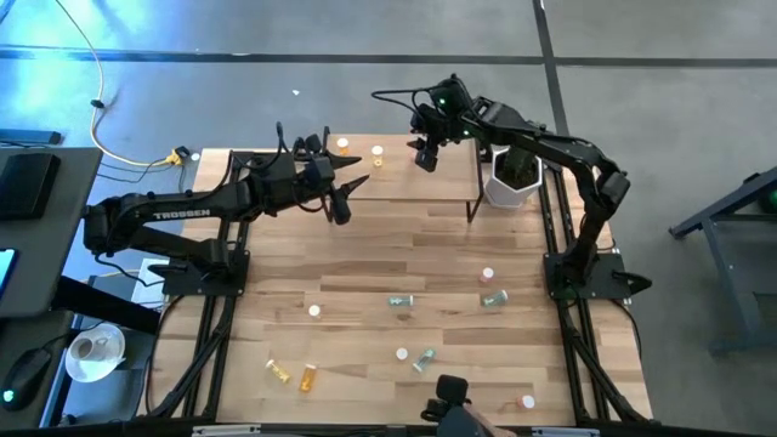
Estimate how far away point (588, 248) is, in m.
0.85
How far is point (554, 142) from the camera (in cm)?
70.9
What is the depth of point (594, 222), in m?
0.78
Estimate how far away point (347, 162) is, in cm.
82.1
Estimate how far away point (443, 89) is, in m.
0.78
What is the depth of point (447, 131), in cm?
84.7
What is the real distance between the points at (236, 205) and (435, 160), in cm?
44.1
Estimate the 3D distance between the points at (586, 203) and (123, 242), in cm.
84.5
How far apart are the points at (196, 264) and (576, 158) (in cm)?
82.5
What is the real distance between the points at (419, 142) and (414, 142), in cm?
3.3
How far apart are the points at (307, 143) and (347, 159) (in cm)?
8.8
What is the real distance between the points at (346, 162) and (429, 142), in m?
0.21
